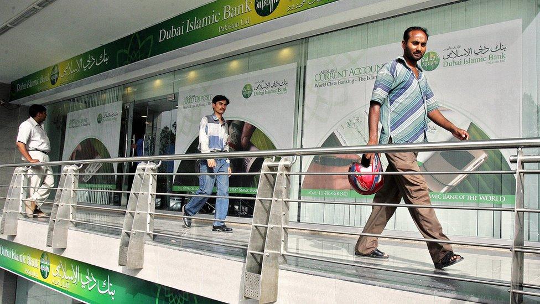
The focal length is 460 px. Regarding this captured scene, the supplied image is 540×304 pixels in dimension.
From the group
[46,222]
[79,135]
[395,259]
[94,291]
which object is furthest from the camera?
[79,135]

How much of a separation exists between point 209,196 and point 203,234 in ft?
4.51

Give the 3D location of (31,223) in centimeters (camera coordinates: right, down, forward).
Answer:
(-317, 96, 617)

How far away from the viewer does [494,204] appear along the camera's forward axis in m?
5.21

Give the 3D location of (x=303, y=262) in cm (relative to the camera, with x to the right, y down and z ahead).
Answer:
(24, 79, 333)

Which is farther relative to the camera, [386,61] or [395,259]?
[386,61]

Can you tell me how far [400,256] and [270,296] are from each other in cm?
128

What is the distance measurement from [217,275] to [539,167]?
11.7 feet

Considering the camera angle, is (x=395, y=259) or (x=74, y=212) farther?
(x=74, y=212)

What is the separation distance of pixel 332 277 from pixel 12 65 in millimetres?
13210

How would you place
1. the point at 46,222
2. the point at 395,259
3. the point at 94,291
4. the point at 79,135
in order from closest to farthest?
the point at 395,259 → the point at 94,291 → the point at 46,222 → the point at 79,135

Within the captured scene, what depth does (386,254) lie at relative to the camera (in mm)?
3654

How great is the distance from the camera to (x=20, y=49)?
11.7 meters

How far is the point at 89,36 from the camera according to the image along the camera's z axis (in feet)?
34.3

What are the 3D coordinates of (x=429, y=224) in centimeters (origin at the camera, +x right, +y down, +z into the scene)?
(107, 48, 310)

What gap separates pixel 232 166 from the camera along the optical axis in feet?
27.0

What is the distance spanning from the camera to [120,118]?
1151 centimetres

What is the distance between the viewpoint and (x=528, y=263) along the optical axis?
383cm

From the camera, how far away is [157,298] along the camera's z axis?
423cm

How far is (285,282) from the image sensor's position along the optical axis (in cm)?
316

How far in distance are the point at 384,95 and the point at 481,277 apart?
4.71 feet

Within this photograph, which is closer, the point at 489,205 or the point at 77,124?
the point at 489,205

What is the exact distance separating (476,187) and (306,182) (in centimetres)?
248
